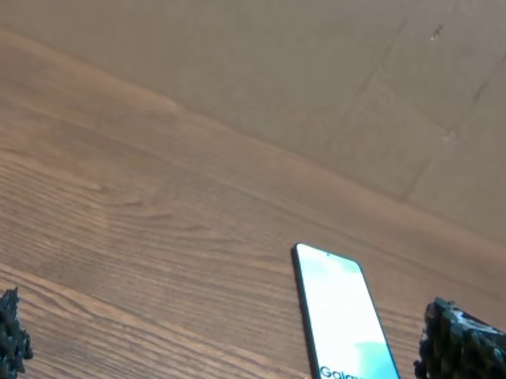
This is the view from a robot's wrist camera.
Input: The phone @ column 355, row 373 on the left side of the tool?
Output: no
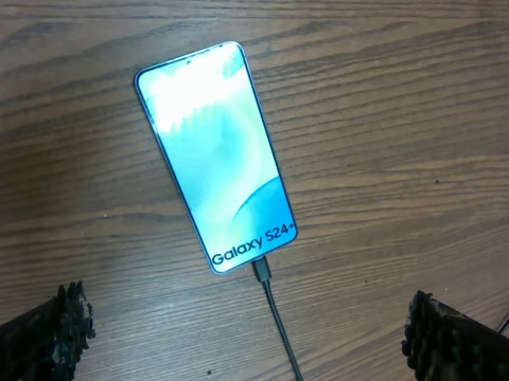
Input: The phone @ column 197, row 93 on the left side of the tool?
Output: yes
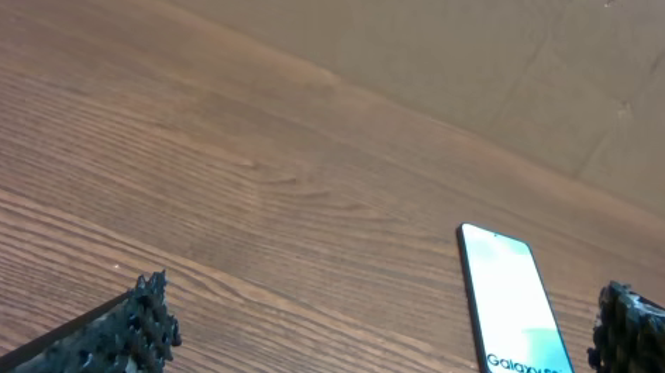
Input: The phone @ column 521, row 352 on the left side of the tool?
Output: no
